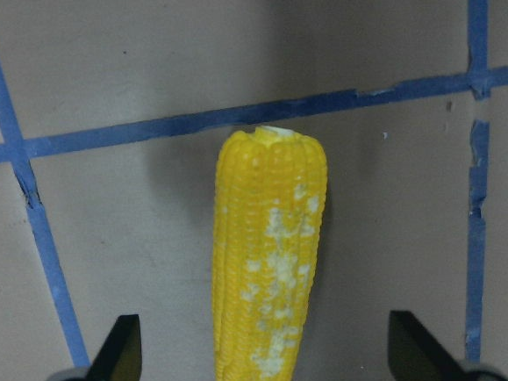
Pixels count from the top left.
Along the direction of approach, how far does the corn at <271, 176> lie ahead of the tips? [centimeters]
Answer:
1.4 cm
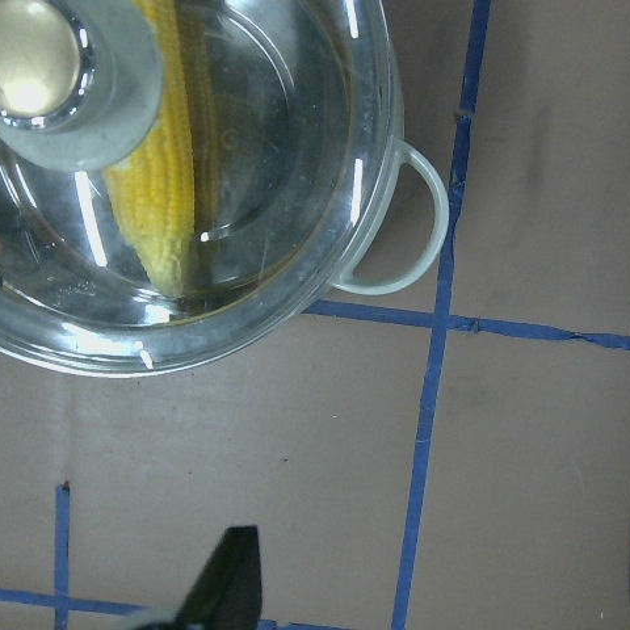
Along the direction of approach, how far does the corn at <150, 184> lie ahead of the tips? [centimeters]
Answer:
15.1 cm
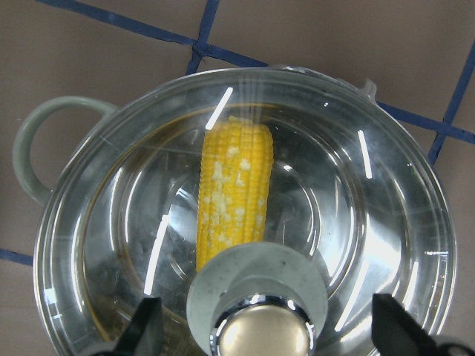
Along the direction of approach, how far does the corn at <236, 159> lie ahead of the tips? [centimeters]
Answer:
7.1 cm
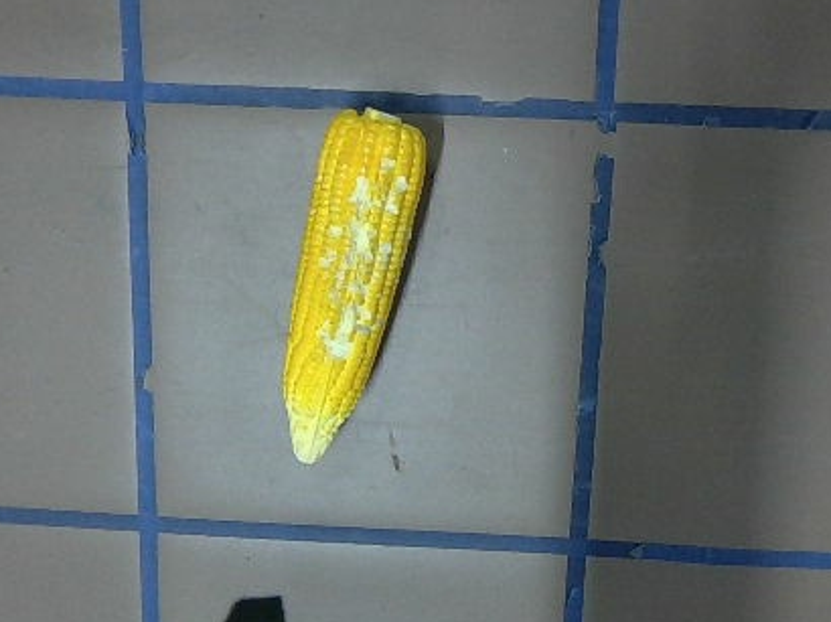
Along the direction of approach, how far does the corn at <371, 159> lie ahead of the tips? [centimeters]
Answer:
28.7 cm
